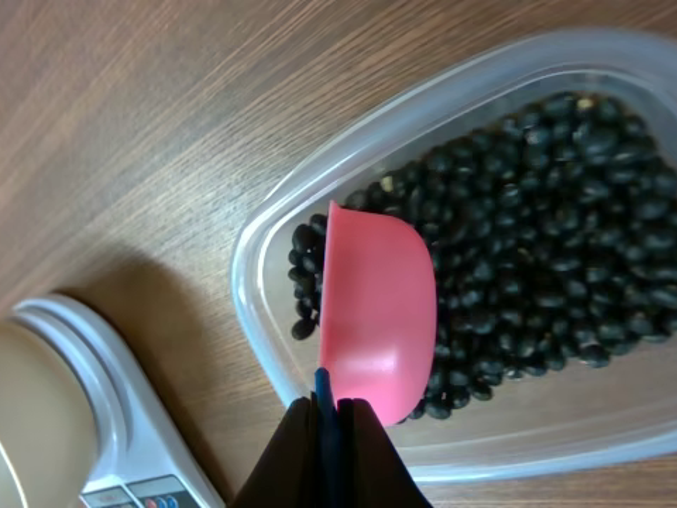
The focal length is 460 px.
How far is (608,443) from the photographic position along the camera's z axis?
0.132 meters

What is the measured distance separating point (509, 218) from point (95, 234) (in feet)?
0.886

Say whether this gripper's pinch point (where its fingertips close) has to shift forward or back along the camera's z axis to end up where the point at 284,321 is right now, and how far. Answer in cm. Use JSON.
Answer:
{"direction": "forward", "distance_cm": 8.8}

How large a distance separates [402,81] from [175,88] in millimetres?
128

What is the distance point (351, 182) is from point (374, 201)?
0.068 feet

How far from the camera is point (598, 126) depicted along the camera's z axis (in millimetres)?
141

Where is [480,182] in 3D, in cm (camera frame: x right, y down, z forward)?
(5.2, -2.6, 16.9)

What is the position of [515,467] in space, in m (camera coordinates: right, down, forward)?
(0.057, 0.069, 0.147)

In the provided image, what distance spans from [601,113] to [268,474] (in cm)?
14.0

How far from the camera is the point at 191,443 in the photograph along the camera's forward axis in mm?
334

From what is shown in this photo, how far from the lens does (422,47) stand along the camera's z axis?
0.188 m

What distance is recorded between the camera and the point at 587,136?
0.144 m

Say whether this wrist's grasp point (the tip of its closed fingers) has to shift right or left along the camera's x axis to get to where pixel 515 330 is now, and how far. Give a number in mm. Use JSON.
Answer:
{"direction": "right", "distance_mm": 67}

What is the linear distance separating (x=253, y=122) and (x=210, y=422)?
208mm

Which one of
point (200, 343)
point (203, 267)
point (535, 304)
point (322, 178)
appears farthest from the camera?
point (200, 343)

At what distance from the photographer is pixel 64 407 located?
280 millimetres

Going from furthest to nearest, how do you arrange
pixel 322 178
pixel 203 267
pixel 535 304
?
pixel 203 267 > pixel 535 304 > pixel 322 178

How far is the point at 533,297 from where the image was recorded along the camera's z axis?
0.550 ft

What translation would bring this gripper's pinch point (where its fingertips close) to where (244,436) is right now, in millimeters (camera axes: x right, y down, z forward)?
(-62, 88, 212)

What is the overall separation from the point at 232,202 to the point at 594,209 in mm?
176

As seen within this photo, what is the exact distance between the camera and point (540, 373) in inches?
6.60

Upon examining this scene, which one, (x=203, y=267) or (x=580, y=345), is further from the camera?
(x=203, y=267)

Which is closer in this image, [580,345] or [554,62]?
[554,62]

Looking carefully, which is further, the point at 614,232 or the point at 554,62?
the point at 614,232

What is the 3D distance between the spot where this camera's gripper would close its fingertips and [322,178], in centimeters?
7.9

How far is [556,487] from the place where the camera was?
8.71 inches

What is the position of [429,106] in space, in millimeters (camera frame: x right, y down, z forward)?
(25, -40, 125)
